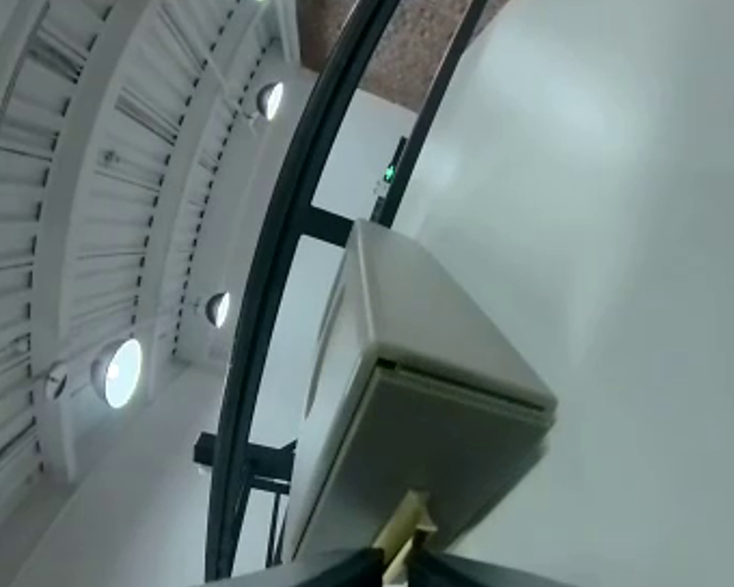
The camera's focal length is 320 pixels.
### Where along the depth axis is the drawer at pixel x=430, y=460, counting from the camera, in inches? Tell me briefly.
The depth is 3.7 in.

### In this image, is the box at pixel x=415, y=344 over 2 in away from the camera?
Yes.

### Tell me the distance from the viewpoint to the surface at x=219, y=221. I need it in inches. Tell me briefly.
About 184.4 in from the camera.

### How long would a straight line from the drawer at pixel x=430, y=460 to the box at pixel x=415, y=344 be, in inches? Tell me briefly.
Straight line: 1.8 in.

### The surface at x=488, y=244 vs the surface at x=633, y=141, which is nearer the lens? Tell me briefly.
the surface at x=633, y=141

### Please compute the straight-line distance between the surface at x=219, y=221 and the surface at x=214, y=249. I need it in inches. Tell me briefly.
Close to 15.9 in.

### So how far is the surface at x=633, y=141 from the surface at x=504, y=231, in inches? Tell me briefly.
I'd say 3.2 in.

